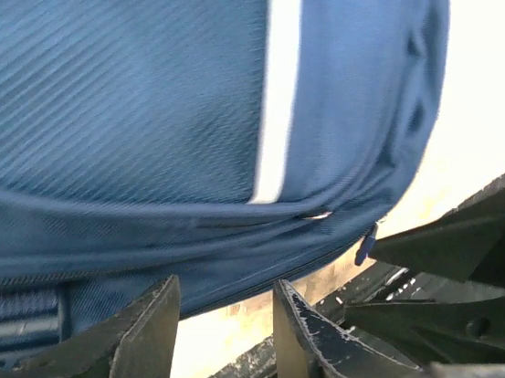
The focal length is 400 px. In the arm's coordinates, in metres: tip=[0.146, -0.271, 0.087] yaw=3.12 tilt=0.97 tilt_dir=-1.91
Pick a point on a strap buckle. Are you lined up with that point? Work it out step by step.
Strap buckle: at (16, 319)
Spot straight below the gripper: (195, 278)
Offset right in the image ≈ -0.072 m
Offset up in the image ≈ -0.014 m
Image right, in the arm's axes = (cos(yaw), sin(yaw)) = (cos(3.12), sin(3.12)) = (-1.000, 0.022)
Image up, in the arm's axes = (-sin(yaw), cos(yaw)) = (-0.022, -1.000)
Move = offset right × image right + offset up × image up = -0.072 × (-1.000, 0.022) + (-0.014) × (-0.022, -1.000) = (0.072, 0.012) m
Goal = tip + move = (0.146, -0.271) + (0.072, 0.012) = (0.218, -0.259) m
Distance to move = √(0.072² + 0.012²) = 0.073 m
Lined up (within 0.02 m)? 0.073 ≥ 0.02, so no
